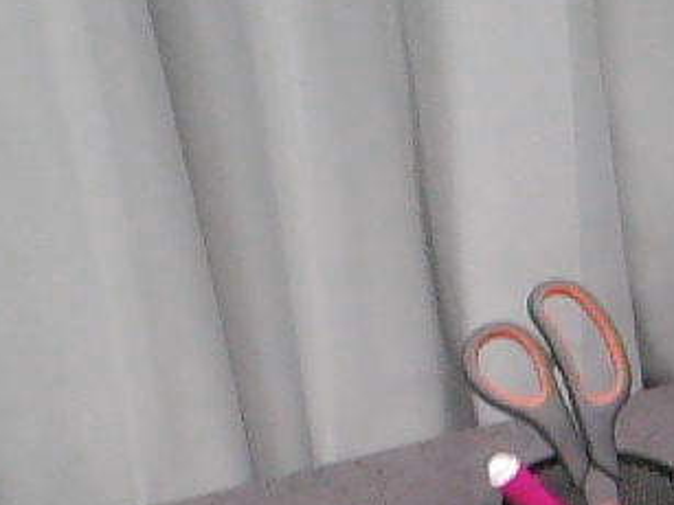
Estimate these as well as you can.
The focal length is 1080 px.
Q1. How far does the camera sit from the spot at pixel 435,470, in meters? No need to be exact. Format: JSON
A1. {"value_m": 0.67}

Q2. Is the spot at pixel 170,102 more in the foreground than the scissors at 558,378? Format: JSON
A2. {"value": false}

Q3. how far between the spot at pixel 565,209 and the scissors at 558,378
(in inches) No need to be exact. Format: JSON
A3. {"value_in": 8}

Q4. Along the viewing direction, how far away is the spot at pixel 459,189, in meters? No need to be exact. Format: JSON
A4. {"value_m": 0.67}

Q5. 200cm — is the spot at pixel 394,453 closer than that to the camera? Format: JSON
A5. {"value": true}

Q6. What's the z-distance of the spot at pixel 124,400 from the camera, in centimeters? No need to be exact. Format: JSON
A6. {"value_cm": 63}

